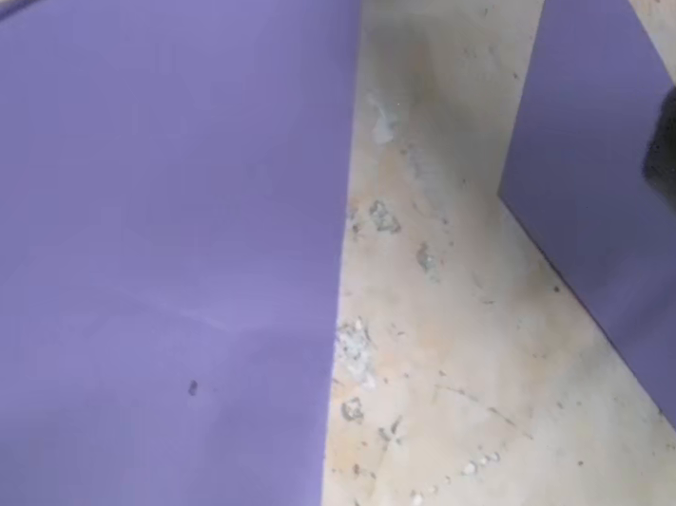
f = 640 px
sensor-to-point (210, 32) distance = 12 centimetres
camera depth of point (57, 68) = 10 centimetres
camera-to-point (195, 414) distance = 10 centimetres
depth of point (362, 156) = 15 centimetres
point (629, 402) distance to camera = 22 centimetres
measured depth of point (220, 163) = 12 centimetres
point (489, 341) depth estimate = 17 centimetres
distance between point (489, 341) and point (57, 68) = 12 centimetres
